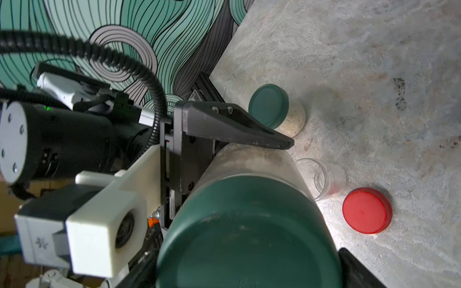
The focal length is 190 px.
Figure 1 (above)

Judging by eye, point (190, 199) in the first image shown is 8.0 cm from the camera.
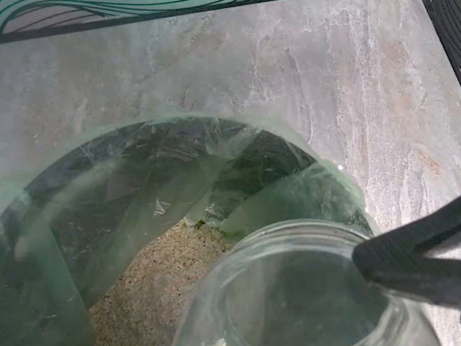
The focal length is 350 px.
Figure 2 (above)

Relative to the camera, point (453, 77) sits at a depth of 58.3 cm.
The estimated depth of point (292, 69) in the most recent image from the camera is 51.6 cm.
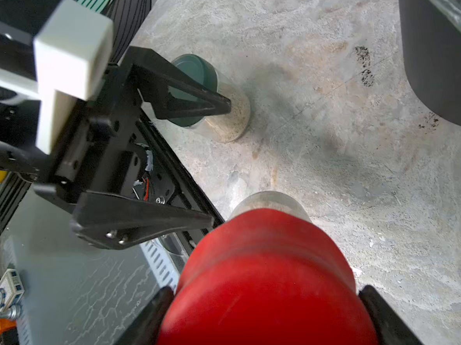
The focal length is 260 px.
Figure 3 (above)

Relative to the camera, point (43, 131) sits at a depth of 17.1 cm.
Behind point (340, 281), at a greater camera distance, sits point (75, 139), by 11.5 cm.
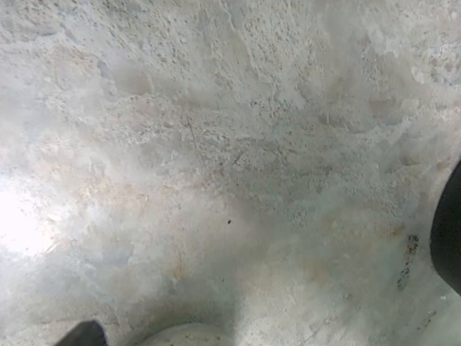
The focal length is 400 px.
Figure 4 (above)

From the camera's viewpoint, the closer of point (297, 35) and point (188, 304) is point (297, 35).
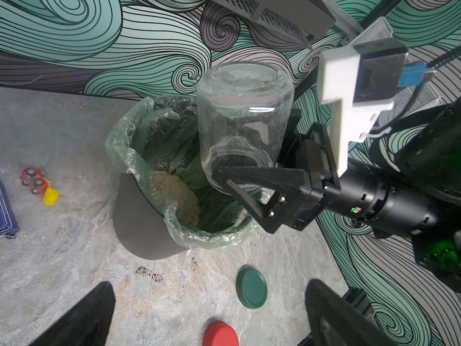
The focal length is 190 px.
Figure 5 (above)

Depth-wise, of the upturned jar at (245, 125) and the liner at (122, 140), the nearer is the upturned jar.
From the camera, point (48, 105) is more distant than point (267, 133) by 22.2 cm.
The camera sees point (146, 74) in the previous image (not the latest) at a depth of 18.3 cm.
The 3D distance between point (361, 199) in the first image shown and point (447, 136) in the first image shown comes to 14.8 cm.
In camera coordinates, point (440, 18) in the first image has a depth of 28.4 cm.
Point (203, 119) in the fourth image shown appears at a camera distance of 20.3 cm.
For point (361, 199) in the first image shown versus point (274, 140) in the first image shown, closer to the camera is point (274, 140) in the first image shown.
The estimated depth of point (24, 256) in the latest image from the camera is 27.8 cm.
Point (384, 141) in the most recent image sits 66.5 cm from the camera.
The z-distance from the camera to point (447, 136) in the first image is 25.8 cm.
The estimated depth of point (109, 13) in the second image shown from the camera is 49.3 cm.
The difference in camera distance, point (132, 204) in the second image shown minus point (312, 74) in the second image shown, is -32.0 cm.
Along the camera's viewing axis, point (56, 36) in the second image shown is 46.0 cm out.
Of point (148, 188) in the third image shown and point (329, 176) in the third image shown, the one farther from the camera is point (148, 188) in the third image shown.
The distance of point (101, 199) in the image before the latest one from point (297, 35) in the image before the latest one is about 12.1 cm.
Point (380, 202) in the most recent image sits 20.2 cm from the camera.
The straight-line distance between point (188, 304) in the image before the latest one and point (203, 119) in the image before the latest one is 10.9 cm.
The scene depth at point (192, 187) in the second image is 21.4 cm.
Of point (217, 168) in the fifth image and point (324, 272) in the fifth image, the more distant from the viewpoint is point (324, 272) in the fifth image.
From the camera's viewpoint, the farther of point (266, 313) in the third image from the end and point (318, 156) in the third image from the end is point (318, 156) in the third image from the end.
